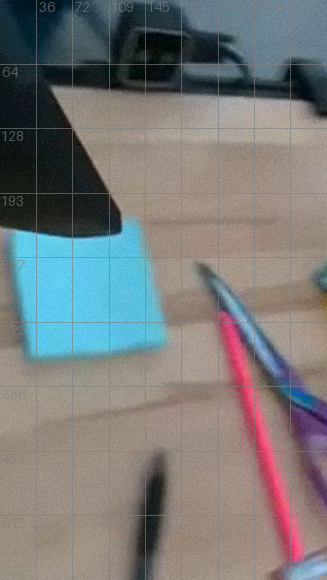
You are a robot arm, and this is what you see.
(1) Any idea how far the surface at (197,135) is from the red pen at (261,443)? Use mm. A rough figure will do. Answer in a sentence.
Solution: Going straight from the surface at (197,135) to the red pen at (261,443) covers 227 millimetres.
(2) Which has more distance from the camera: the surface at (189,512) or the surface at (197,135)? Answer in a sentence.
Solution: Seen from the camera, of the surface at (197,135) and the surface at (189,512) the further one is the surface at (197,135).
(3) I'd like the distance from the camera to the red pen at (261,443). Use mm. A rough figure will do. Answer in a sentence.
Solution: The estimated depth of the red pen at (261,443) from the camera is 344 millimetres.
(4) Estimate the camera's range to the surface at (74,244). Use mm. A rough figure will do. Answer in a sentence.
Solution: The distance between the camera and the surface at (74,244) comes out to 356 millimetres.
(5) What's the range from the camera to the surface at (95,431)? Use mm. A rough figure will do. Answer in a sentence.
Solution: The surface at (95,431) sits 322 millimetres from the camera.
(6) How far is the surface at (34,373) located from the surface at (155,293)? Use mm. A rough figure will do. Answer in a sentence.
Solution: The Euclidean distance from the surface at (34,373) to the surface at (155,293) measures 81 millimetres.
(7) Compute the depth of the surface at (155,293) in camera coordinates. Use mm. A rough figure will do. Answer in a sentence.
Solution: The picture puts the surface at (155,293) at a depth of 355 millimetres.
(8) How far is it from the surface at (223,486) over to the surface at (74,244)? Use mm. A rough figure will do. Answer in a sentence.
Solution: From the surface at (223,486) to the surface at (74,244) it is 160 millimetres.
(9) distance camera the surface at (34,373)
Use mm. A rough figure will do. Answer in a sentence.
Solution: Along the camera's viewing axis, the surface at (34,373) is 329 millimetres out.
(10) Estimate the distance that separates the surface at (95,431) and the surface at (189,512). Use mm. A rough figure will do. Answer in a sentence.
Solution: The distance of the surface at (95,431) from the surface at (189,512) is about 66 millimetres.
